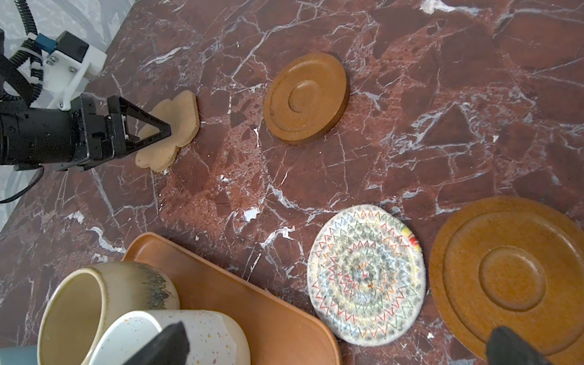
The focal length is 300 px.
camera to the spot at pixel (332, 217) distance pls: roughly 29.5 centimetres
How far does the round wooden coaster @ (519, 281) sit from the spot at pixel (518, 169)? roughly 8.2 centimetres
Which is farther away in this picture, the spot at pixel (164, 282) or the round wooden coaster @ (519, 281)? the spot at pixel (164, 282)
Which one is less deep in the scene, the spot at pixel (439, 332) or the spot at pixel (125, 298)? the spot at pixel (439, 332)
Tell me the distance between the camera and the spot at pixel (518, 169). roughly 21.9 centimetres
